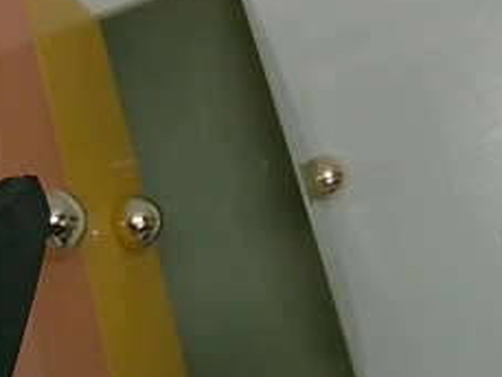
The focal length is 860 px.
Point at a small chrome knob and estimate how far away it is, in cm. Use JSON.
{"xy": [69, 237], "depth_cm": 28.6}
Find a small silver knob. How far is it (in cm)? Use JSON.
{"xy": [323, 172], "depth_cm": 42.2}
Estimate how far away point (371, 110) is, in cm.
48.7
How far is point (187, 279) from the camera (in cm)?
39.6
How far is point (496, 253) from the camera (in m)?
0.467
